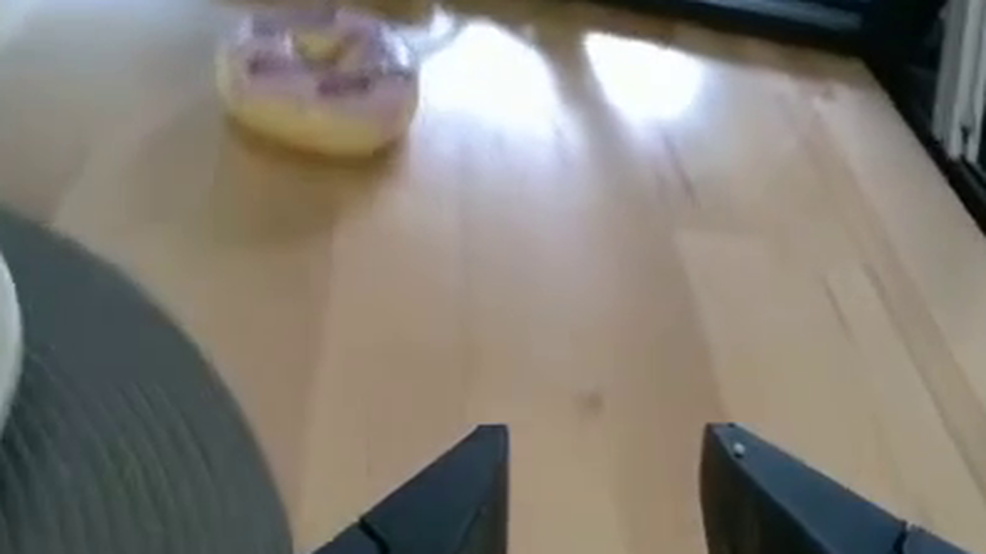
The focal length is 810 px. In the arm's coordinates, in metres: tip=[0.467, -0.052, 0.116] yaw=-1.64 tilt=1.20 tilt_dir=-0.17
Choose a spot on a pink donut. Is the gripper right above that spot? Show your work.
Pink donut: at (321, 78)
Spot straight below the gripper: below the image
Gap right in the image ≈ -0.083 m
Gap up in the image ≈ 0.240 m
Image right, in the arm's axes = (cos(yaw), sin(yaw)) = (cos(-1.64), sin(-1.64)) = (-0.069, -0.998)
Image up, in the arm's axes = (-sin(yaw), cos(yaw)) = (0.998, -0.069)
Move = gap right · image right + gap up · image up = -0.083 · (-0.069, -0.998) + 0.240 · (0.998, -0.069) = (0.245, 0.066) m
Goal = tip + move = (0.467, -0.052) + (0.245, 0.066) = (0.712, 0.014) m
Distance to move = √(0.245² + 0.066²) = 0.254 m
Lined up (within 0.02 m)? 0.254 ≥ 0.02, so no
